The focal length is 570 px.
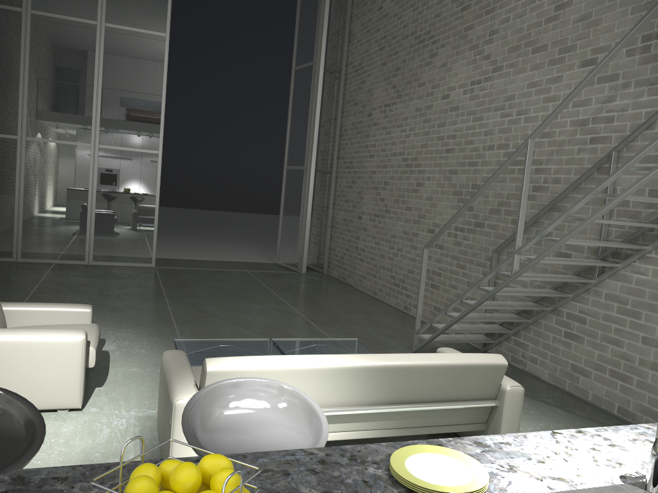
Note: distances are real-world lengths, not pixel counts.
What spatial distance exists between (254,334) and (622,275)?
361 centimetres

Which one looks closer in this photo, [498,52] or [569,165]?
[569,165]

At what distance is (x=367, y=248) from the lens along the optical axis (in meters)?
9.44

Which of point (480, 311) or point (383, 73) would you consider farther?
point (383, 73)

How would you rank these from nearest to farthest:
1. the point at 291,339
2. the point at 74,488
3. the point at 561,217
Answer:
the point at 74,488 → the point at 561,217 → the point at 291,339

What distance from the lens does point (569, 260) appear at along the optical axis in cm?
447

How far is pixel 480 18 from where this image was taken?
672cm

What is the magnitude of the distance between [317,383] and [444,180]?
4.79 metres

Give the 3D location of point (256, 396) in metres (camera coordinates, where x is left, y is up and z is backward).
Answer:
(0.25, -0.51, -1.95)

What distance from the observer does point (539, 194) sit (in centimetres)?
562

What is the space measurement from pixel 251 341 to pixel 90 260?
19.3 ft

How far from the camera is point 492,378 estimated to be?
342 centimetres

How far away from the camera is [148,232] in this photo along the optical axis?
995 centimetres

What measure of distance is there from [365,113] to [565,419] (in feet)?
21.6

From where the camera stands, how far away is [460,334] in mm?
6164

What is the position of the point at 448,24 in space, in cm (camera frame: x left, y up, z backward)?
(-156, 289, -740)

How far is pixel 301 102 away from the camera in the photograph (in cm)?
1109

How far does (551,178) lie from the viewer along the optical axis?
5.48 metres

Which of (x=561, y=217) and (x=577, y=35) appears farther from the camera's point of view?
(x=577, y=35)

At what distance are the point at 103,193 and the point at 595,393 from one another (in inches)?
316

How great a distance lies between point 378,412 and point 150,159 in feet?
25.6

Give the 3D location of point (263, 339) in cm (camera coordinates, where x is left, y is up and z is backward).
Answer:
(57, -82, -499)

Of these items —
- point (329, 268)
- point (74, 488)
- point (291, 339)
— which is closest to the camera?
point (74, 488)
